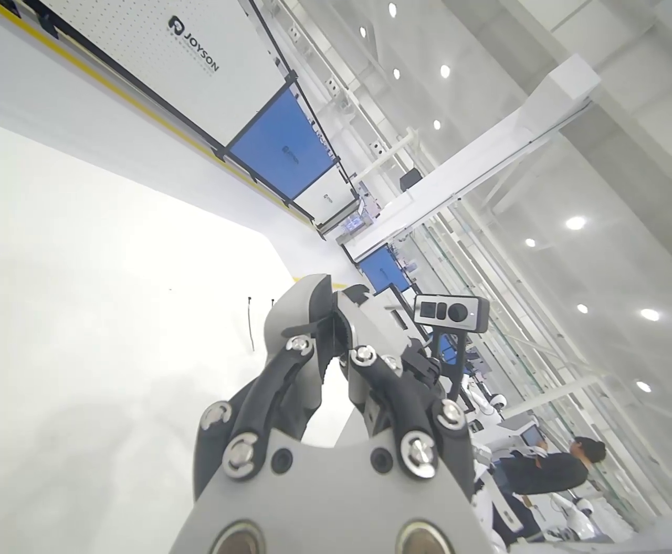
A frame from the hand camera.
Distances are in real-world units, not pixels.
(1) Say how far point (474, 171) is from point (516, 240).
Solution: About 1.88 meters
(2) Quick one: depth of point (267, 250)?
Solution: About 0.70 meters
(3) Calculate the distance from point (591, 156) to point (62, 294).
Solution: About 3.64 meters
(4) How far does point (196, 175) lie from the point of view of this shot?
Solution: About 1.61 meters
